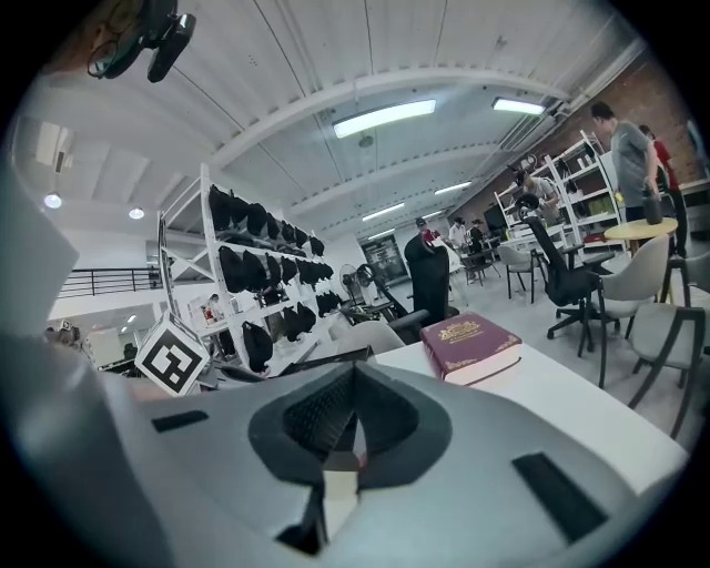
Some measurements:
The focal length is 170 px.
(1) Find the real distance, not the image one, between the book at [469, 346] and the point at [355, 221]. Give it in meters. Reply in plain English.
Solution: About 4.43 meters, straight-line.
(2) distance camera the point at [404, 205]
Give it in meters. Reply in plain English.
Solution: Somewhere near 4.19 meters.
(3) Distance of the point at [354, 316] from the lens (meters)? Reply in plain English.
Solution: 2.22 meters.
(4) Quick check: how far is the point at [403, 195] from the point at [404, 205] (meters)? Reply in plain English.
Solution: Approximately 0.29 meters.
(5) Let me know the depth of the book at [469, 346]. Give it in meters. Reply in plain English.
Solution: It's about 0.27 meters away.
